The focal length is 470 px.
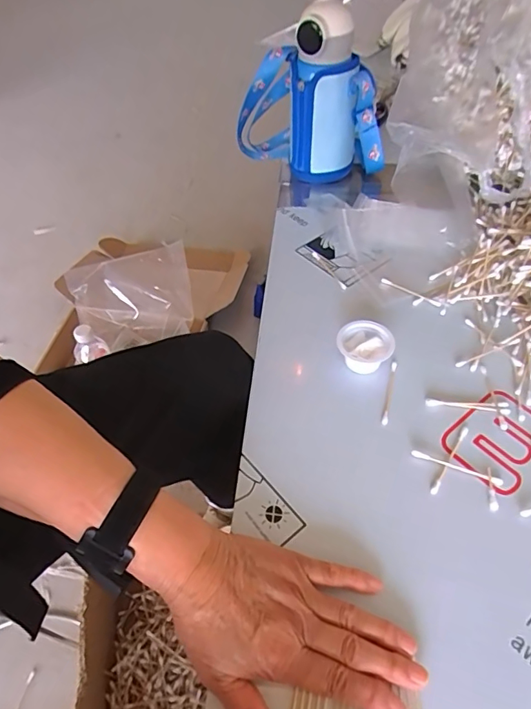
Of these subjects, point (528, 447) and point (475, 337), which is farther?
point (475, 337)

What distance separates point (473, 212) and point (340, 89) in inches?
9.26

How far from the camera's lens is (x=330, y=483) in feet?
1.329

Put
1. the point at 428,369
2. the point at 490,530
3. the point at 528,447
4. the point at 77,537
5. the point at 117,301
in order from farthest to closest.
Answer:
the point at 117,301 → the point at 428,369 → the point at 528,447 → the point at 490,530 → the point at 77,537

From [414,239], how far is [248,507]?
1.254ft

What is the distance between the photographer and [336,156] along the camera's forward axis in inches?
27.28

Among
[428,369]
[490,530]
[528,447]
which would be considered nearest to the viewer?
[490,530]

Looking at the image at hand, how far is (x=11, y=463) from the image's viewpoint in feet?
0.933

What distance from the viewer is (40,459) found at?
0.290m

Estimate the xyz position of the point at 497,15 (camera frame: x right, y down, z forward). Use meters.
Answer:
(0.256, -0.373, 0.515)

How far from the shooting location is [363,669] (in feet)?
0.986

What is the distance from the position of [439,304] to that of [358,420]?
173 mm

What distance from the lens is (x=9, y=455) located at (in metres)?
0.283

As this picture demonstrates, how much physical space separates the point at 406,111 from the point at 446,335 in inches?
13.43

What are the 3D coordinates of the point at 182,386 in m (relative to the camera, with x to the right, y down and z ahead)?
(-0.081, 0.031, 0.464)

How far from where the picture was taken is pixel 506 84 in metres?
0.530

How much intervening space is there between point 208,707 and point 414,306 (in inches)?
23.05

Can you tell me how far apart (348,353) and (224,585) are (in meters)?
0.236

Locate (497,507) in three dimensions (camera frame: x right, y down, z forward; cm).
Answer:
(18.4, 12.1, 37.4)

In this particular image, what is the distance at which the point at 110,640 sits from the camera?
69.4 centimetres

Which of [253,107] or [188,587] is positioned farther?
[253,107]

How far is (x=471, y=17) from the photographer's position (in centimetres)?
58.6

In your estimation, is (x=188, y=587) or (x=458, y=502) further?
(x=458, y=502)
